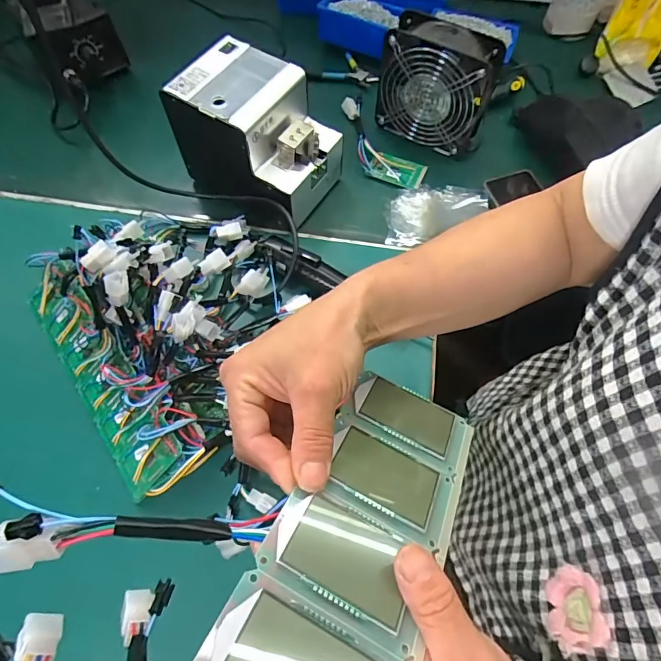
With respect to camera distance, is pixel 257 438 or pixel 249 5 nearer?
pixel 257 438

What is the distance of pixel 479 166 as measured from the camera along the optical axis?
62.4 centimetres

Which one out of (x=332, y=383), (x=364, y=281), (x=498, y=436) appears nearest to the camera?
(x=332, y=383)

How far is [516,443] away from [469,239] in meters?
0.138

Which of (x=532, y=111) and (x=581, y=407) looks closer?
(x=581, y=407)

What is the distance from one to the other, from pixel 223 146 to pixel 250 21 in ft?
1.432

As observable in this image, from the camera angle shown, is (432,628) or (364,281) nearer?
(432,628)

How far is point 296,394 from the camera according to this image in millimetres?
219

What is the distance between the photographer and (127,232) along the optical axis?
50.5 cm

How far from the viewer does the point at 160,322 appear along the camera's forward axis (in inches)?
16.84

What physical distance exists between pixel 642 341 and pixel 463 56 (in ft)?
1.560

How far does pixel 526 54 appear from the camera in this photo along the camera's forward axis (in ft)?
2.462

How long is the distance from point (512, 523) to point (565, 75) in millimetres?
809

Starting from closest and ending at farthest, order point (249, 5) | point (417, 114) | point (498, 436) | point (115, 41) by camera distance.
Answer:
point (498, 436) → point (417, 114) → point (115, 41) → point (249, 5)

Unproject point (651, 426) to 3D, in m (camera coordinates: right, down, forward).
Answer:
(0.137, 0.041, 0.184)

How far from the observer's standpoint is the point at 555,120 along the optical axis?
23.38 inches

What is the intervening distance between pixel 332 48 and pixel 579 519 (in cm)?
78.3

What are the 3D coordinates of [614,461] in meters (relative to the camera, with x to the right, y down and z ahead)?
(0.130, 0.060, 0.198)

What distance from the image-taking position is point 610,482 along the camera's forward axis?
20.0 centimetres

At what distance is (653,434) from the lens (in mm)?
183

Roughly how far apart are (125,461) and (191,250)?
0.258 metres

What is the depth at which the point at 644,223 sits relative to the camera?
0.229 metres

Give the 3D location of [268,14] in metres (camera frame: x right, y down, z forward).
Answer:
(-0.112, -0.577, 0.786)
